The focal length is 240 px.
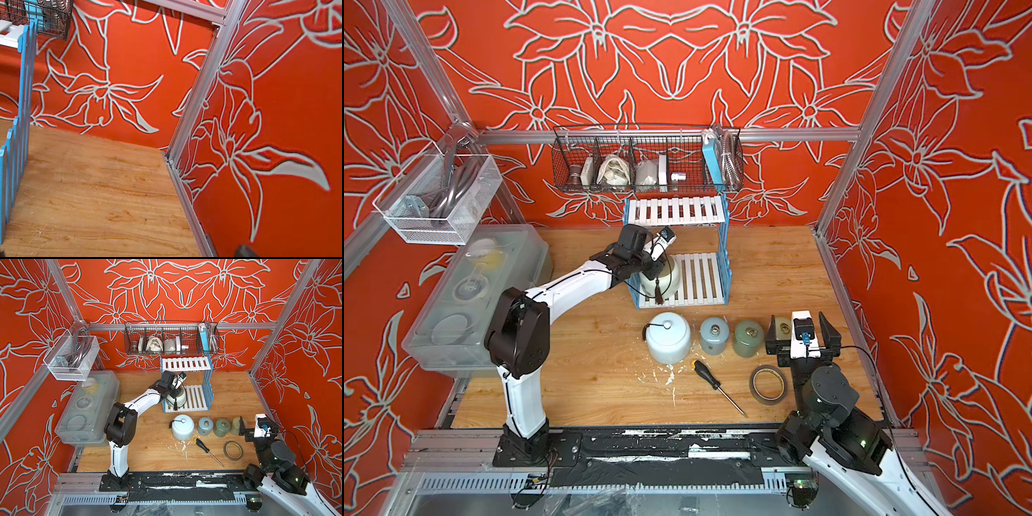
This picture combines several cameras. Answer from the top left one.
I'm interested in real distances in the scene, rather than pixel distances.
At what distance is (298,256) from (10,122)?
26.97 inches

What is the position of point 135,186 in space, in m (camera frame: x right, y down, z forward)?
(-0.092, 0.132, 0.577)

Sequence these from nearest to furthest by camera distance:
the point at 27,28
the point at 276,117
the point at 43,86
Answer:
the point at 27,28, the point at 276,117, the point at 43,86

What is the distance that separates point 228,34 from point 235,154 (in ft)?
0.960

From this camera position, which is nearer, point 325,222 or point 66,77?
point 325,222

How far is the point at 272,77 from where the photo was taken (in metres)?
0.509

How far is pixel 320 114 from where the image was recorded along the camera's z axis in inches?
16.34

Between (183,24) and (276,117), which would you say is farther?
(183,24)

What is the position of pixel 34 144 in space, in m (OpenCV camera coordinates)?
(-0.351, 0.039, 0.548)

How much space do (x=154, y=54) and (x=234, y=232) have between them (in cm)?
44.1

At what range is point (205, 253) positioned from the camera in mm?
521

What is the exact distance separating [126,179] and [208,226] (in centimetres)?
22.2

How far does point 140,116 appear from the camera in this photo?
2.385 ft

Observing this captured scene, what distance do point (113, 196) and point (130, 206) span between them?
4.5 centimetres

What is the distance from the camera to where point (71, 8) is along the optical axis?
0.443 meters

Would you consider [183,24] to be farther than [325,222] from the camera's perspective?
Yes

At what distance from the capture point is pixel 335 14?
42.0 cm

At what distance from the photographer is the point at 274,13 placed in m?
0.534

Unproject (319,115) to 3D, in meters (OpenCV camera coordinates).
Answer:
(0.214, -0.019, 0.415)

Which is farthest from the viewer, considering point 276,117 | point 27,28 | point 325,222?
point 276,117

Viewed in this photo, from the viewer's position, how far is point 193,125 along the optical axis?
2.464 ft

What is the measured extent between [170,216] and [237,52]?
15.46 inches

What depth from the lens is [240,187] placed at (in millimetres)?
539
